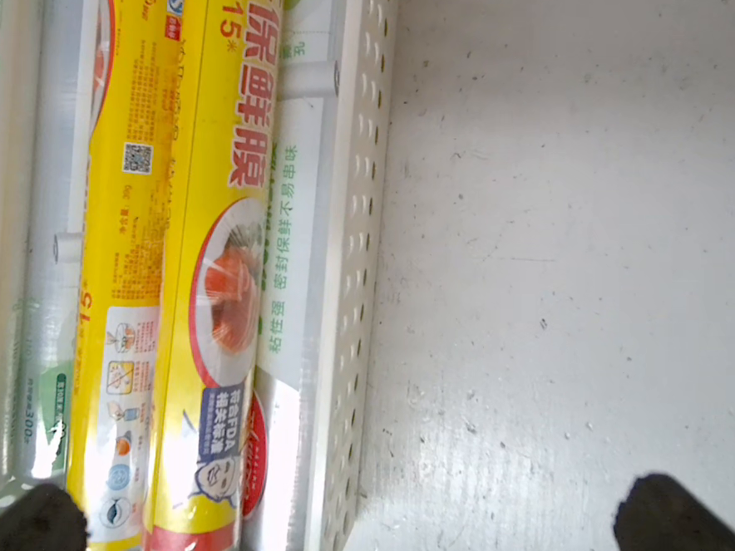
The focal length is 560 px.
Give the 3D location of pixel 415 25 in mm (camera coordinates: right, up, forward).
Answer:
(22, 109, 252)

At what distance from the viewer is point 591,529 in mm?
260

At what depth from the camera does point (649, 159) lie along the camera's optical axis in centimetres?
23.6

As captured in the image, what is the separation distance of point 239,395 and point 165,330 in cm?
3.8

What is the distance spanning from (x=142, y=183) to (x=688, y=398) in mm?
236

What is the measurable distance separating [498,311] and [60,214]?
8.40 inches

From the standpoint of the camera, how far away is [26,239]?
264mm

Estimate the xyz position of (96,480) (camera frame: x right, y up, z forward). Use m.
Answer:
(-0.113, -0.078, 0.235)

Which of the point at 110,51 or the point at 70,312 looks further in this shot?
the point at 70,312

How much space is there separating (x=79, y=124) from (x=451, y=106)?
17.9cm

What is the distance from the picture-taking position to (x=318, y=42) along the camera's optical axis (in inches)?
8.56

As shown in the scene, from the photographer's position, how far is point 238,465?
233 millimetres

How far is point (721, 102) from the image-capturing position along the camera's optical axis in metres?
0.23

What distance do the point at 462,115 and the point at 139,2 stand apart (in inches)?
5.71

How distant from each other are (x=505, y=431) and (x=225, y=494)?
123 millimetres

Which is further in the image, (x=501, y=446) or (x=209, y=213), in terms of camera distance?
(x=501, y=446)

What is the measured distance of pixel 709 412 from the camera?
0.795 feet

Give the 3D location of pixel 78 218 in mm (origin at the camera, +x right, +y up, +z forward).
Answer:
(-142, 26, 264)

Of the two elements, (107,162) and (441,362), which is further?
(441,362)

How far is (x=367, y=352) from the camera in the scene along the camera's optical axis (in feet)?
0.89

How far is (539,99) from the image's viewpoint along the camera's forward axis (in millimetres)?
243
